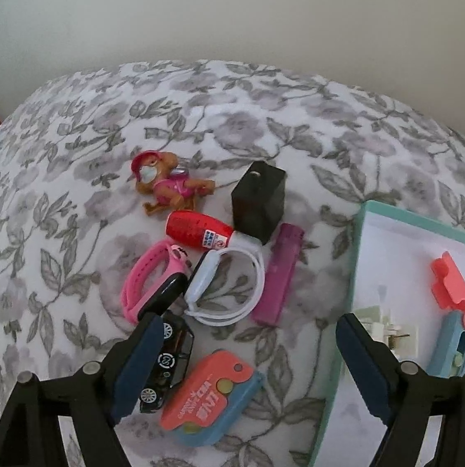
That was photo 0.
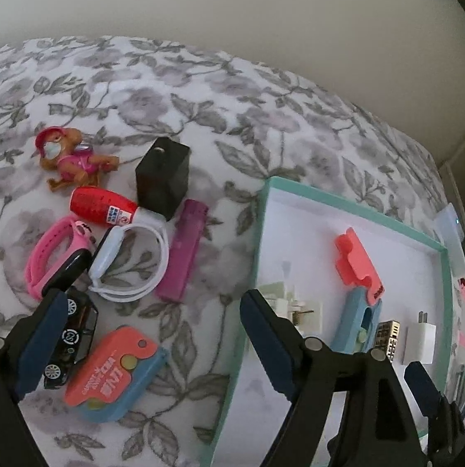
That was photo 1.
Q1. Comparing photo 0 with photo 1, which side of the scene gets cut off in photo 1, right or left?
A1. left

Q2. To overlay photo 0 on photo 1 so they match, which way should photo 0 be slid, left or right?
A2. left

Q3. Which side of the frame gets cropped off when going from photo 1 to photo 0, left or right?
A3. right

